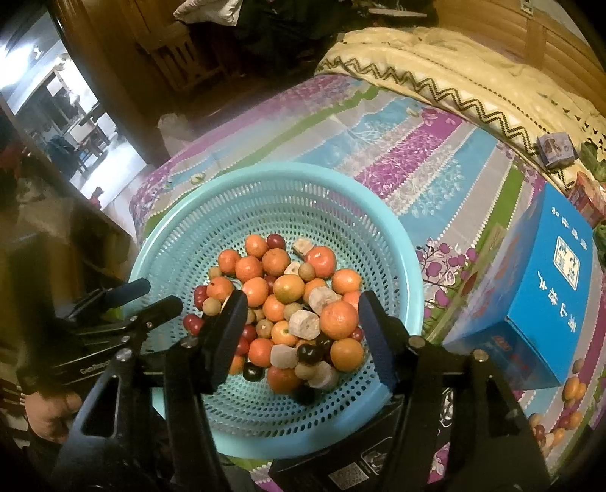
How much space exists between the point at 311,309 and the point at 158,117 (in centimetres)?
139.3

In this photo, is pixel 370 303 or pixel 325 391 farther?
pixel 325 391

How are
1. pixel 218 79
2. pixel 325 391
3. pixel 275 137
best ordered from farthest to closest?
pixel 218 79, pixel 275 137, pixel 325 391

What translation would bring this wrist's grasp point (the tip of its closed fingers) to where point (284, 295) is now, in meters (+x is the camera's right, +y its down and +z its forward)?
(-0.019, 0.028, 0.142)

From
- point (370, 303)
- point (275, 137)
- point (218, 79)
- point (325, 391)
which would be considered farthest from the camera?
point (218, 79)

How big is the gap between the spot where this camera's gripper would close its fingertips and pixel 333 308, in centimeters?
11.4

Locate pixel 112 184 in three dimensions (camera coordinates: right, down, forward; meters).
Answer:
(-1.893, -0.565, 1.749)

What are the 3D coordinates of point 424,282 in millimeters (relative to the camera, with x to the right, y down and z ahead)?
(171, 58, 283)

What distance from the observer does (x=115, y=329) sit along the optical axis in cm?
11.7

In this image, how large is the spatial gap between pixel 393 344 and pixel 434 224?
31.5 centimetres

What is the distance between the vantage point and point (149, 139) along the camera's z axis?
1.120 meters

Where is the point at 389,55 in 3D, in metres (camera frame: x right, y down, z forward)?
(0.299, -0.613, 0.542)

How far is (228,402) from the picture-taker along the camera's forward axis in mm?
222

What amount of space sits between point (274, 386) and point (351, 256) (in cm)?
19.2

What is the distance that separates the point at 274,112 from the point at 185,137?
868 mm

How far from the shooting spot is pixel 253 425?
0.178 meters

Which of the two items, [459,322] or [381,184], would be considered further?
[381,184]

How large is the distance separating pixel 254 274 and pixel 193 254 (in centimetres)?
10.8

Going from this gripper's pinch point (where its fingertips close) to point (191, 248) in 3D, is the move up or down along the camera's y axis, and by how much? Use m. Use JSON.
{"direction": "up", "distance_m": 0.025}

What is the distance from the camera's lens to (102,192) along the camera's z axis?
176.3 centimetres

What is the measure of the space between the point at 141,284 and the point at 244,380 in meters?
0.178

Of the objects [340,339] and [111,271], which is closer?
[340,339]

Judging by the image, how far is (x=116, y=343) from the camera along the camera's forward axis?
0.334 ft

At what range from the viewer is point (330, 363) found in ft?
0.770

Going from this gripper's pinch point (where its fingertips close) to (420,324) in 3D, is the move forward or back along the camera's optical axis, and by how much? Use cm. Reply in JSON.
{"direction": "forward", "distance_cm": 3.9}

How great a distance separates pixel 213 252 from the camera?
14.09 inches

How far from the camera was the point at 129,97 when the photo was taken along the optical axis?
85.9cm
